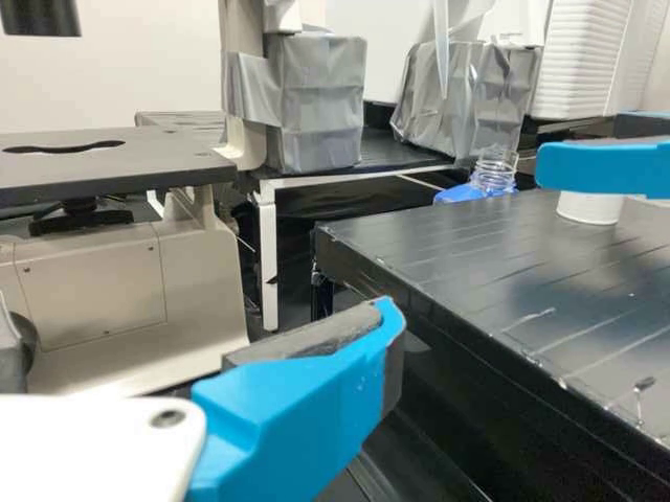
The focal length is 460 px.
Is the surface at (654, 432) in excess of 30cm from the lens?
No
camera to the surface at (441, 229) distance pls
28.8cm.
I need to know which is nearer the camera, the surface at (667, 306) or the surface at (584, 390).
It's the surface at (584, 390).
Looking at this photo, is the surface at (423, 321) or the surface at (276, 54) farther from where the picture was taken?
Looks like the surface at (276, 54).
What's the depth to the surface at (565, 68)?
It's roughly 49.7cm from the lens.
